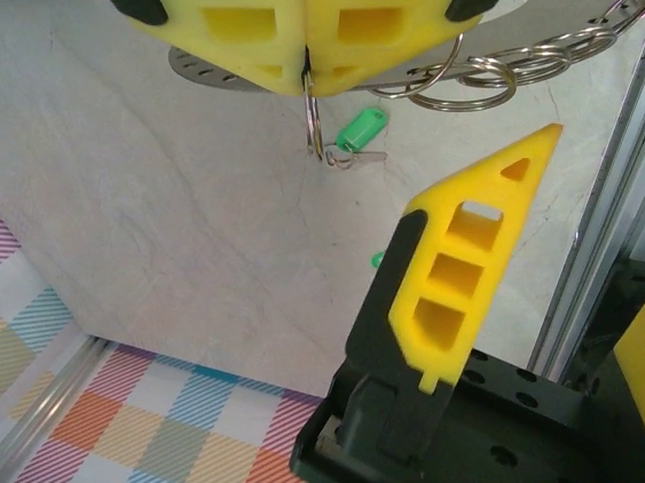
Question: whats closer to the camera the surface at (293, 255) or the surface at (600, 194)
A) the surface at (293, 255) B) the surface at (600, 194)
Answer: B

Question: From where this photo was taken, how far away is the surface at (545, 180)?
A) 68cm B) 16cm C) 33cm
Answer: C

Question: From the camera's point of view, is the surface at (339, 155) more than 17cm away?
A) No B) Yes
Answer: B

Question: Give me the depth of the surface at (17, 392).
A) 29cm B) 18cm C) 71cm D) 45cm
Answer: C

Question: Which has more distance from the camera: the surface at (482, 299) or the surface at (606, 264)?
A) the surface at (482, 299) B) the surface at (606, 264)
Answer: B

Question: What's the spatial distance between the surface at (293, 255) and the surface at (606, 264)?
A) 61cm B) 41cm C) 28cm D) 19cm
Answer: C

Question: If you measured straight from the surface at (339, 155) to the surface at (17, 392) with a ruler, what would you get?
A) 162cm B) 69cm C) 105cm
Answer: B

